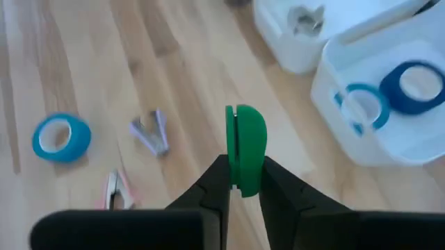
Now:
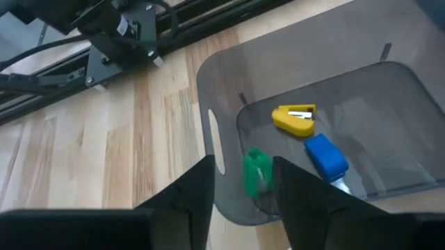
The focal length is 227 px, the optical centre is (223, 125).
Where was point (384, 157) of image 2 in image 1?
out of view
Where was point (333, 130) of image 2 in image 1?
out of view
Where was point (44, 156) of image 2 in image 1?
[38, 9]
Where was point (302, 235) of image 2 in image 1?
on the gripper
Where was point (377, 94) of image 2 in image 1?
out of view
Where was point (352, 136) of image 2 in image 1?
out of view
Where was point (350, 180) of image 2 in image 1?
out of view
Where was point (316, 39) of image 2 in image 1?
out of view
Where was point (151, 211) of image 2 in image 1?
on the gripper
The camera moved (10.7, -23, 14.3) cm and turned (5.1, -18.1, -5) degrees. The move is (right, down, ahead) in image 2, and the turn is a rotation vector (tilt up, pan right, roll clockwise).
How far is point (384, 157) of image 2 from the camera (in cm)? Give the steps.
Match in image 1: out of view, so can't triangulate
Depth ≈ 18.6 cm
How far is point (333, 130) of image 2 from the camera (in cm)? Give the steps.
Match in image 1: out of view, so can't triangulate
Depth ≈ 20.8 cm
